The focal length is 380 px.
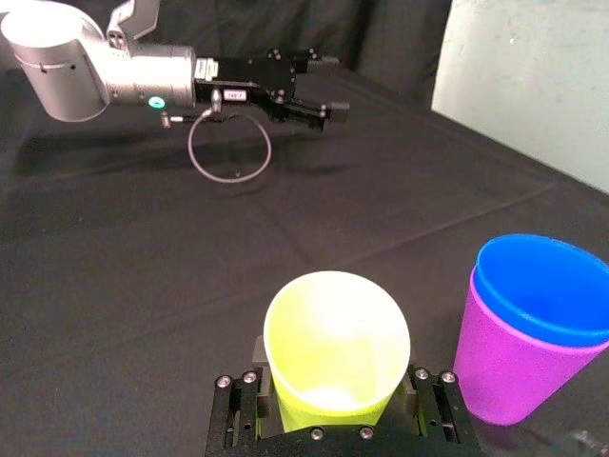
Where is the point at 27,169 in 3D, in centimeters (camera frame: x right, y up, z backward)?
(-33.0, 7.6, -43.6)

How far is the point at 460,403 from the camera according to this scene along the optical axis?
0.477 feet

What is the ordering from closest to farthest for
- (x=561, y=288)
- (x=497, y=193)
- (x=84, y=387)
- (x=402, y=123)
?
(x=561, y=288), (x=84, y=387), (x=497, y=193), (x=402, y=123)

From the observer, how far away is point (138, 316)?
0.27 m

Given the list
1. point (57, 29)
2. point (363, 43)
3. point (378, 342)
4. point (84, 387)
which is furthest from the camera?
point (363, 43)

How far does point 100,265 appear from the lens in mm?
311

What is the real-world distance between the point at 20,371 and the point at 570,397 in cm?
33.7

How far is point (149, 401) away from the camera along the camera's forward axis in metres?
0.22

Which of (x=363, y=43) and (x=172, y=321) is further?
(x=363, y=43)

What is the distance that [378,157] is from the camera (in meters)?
0.47

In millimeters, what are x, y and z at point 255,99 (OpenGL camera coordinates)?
(-51, 131, -363)

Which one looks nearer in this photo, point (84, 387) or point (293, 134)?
point (84, 387)

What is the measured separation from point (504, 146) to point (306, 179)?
285 mm

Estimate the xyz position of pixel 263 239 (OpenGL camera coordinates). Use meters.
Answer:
(-0.041, -0.004, -0.340)

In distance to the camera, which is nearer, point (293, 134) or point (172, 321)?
point (172, 321)

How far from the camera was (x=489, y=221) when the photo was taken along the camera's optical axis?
36.5 centimetres

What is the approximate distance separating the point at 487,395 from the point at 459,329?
70 millimetres

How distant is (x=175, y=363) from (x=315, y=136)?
371 millimetres

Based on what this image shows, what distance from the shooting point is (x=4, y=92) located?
25.34 inches

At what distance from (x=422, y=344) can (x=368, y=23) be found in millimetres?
758

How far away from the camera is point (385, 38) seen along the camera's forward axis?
806 millimetres

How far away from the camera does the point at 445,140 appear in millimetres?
518

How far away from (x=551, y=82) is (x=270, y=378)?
0.78 metres
